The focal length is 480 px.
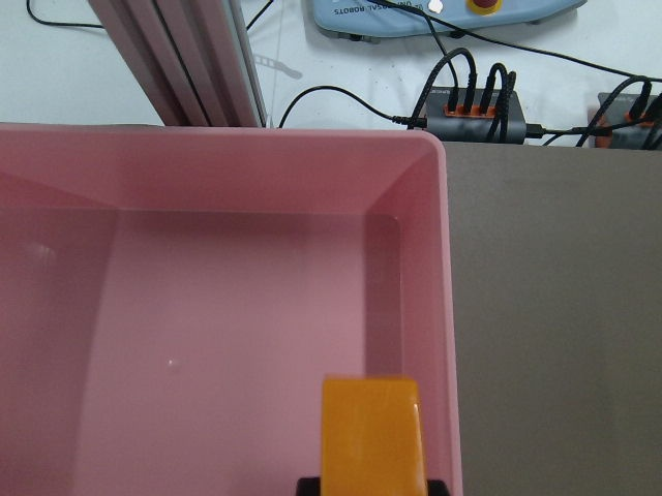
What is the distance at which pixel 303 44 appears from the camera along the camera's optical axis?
0.528 metres

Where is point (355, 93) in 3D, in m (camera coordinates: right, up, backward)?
(0.024, 0.162, -0.507)

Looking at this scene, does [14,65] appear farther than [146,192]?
Yes

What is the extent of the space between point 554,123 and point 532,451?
33.8 cm

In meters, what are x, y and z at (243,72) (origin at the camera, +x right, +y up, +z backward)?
(-0.049, 0.096, -0.263)

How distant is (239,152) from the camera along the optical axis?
276mm

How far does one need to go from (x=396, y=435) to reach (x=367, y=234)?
0.223m

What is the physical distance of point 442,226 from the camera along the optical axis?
0.785 feet

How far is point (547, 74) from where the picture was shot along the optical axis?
1.687ft

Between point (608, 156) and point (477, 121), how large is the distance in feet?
0.425

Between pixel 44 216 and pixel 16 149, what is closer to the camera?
pixel 16 149

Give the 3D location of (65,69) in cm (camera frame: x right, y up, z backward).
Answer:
(-29.1, 19.3, -52.1)

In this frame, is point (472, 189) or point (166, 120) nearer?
point (166, 120)

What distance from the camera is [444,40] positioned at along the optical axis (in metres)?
0.524

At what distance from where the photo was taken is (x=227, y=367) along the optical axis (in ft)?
1.045

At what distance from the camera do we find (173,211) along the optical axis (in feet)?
1.157

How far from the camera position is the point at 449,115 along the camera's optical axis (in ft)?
1.519

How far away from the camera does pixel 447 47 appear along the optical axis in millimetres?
523

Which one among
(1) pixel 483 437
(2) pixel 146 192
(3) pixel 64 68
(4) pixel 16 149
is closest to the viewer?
(4) pixel 16 149

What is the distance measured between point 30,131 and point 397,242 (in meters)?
0.235

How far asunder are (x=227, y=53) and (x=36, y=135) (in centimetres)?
11.9

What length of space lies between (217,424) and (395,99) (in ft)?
1.188

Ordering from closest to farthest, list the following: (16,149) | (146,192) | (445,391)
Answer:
1. (445,391)
2. (16,149)
3. (146,192)
